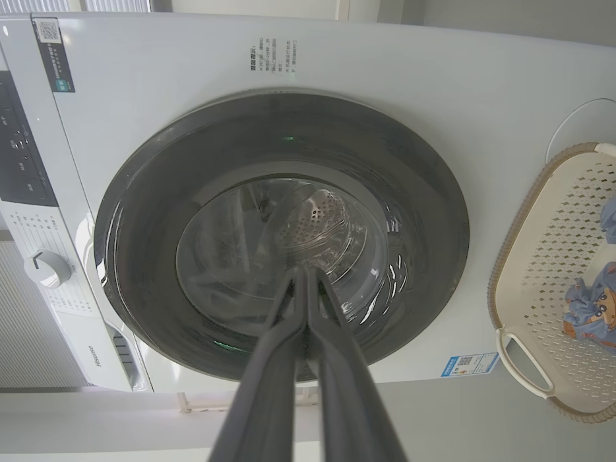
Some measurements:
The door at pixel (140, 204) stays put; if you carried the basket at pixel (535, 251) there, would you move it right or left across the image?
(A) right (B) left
B
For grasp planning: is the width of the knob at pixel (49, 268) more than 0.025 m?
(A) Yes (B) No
A
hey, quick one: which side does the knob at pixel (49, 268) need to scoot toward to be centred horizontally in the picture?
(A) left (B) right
B
